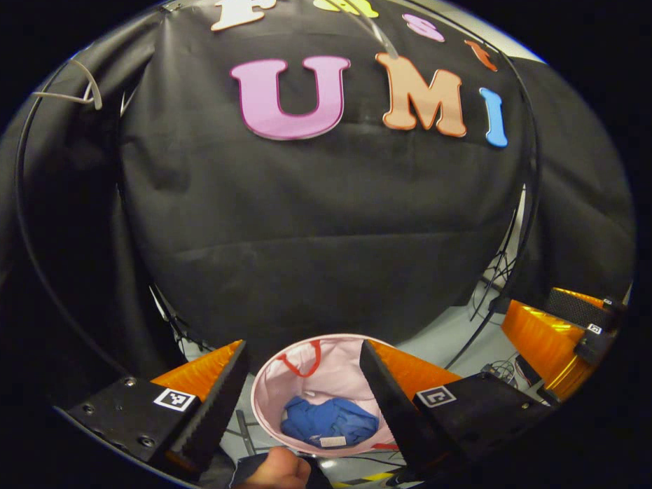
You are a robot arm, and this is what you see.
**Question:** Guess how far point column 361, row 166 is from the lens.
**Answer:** About 21 inches.

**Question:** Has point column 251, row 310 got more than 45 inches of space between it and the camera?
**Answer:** No.

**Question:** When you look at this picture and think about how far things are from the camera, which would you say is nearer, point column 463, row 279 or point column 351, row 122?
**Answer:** Point column 351, row 122.

